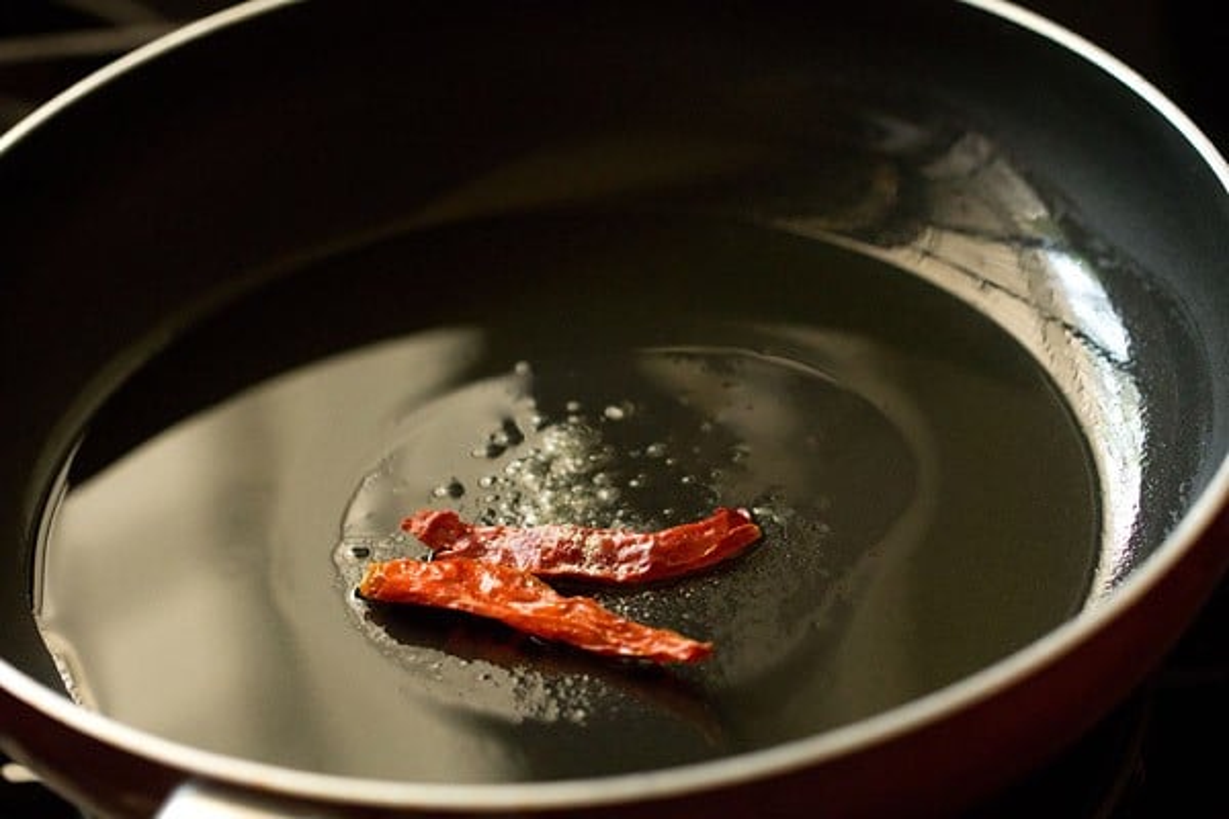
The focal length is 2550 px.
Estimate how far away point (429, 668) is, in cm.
38.0
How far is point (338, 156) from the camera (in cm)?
48.0
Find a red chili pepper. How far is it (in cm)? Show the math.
Pixel: (590, 545)
Edges: (402, 525), (754, 541)
Size in the image = √((754 − 402)² + (541 − 525)²) = 352 px
Physical size ≈ 5.4 cm
Distance from the camera = focal length × physical size ÷ size in the image = 2550 × 5.4 ÷ 352 = 39.1 cm
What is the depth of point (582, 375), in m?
0.434
